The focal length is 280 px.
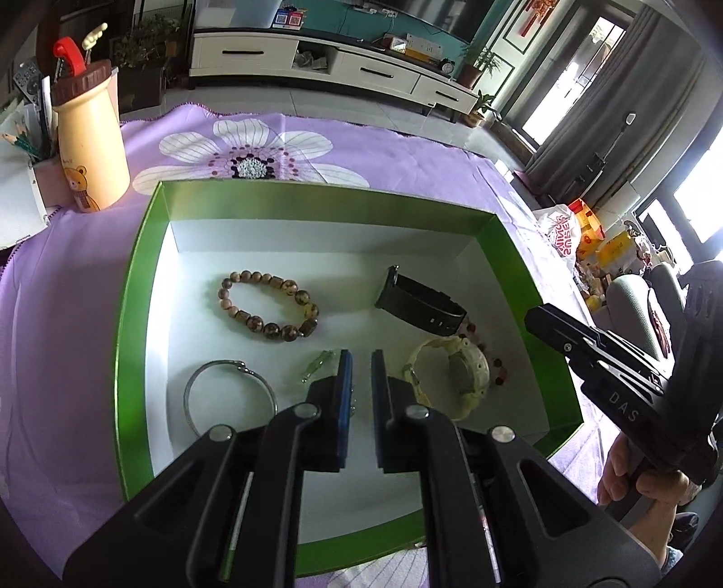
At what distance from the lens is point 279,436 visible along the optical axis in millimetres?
66

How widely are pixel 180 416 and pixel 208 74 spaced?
5.624 ft

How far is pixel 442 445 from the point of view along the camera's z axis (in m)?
0.062

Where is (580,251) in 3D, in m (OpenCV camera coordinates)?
(1.158, -0.187, 1.127)

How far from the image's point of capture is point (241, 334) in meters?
0.172

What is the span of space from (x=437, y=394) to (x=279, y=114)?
1.301 ft

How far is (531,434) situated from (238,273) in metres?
0.271

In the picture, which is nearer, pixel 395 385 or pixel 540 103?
pixel 395 385

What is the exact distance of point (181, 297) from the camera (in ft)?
0.551

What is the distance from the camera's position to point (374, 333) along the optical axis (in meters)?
0.209

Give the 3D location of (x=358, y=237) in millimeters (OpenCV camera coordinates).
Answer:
(-3, -40, 223)

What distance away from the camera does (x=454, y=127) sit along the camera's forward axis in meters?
1.918

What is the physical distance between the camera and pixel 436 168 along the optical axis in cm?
39.7

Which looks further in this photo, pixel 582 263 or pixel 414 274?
pixel 582 263

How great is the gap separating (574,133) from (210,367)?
97.15 inches

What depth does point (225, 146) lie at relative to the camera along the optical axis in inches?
10.54

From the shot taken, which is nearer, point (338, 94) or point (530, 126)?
point (338, 94)
